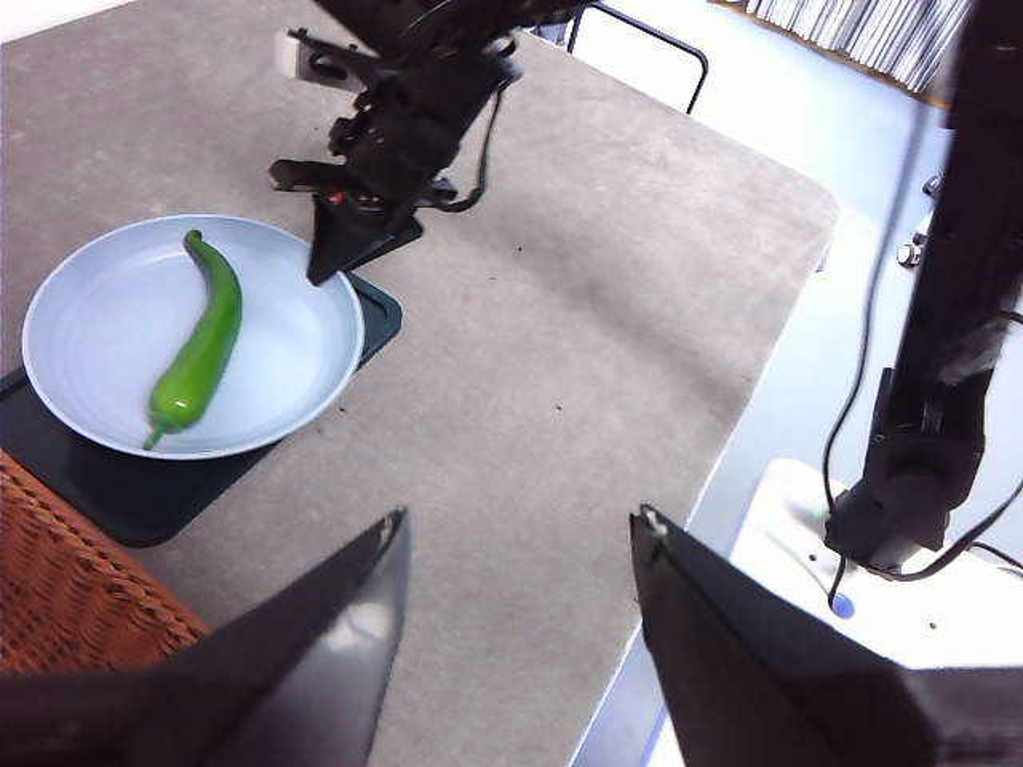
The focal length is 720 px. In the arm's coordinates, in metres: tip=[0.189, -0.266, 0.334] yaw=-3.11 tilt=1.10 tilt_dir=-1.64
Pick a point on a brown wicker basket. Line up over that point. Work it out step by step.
Brown wicker basket: at (80, 606)
Going straight down, the gripper lands: below the picture
Gap right in the picture ≈ -0.183 m
Gap up in the picture ≈ 0.102 m
Picture right, in the arm's axes = (cos(yaw), sin(yaw)) = (cos(-3.11), sin(-3.11)) = (-1.000, -0.032)
Picture up, in the arm's axes = (-sin(yaw), cos(yaw)) = (0.032, -1.000)
Move = gap right × picture right + gap up × picture up = -0.183 × (-1.000, -0.032) + 0.102 × (0.032, -1.000) = (0.186, -0.096) m
Target = tip + move = (0.189, -0.266) + (0.186, -0.096) = (0.375, -0.362) m
Distance to move = √(0.186² + (-0.096)²) = 0.209 m
Lined up before the move (within 0.02 m)? 0.209 ≥ 0.02, so no
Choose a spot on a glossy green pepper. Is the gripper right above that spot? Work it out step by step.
Glossy green pepper: at (183, 392)
Going straight down, the gripper lands: below the picture
Gap right in the picture ≈ -0.173 m
Gap up in the picture ≈ 0.246 m
Picture right, in the arm's axes = (cos(yaw), sin(yaw)) = (cos(-3.11), sin(-3.11)) = (-1.000, -0.032)
Picture up, in the arm's axes = (-sin(yaw), cos(yaw)) = (0.032, -1.000)
Move = gap right × picture right + gap up × picture up = -0.173 × (-1.000, -0.032) + 0.246 × (0.032, -1.000) = (0.181, -0.240) m
Target = tip + move = (0.189, -0.266) + (0.181, -0.240) = (0.370, -0.506) m
Distance to move = √(0.181² + (-0.240)²) = 0.301 m
Lined up (within 0.02 m)? 0.301 ≥ 0.02, so no
